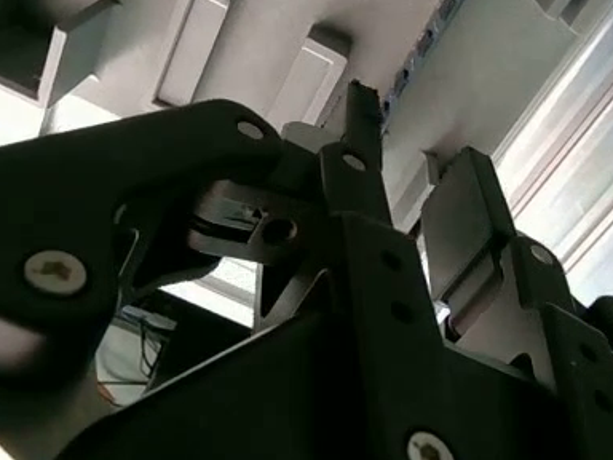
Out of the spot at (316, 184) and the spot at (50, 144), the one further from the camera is the spot at (316, 184).
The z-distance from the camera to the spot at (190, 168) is 10 centimeters.
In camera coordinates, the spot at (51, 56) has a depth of 22 centimeters.
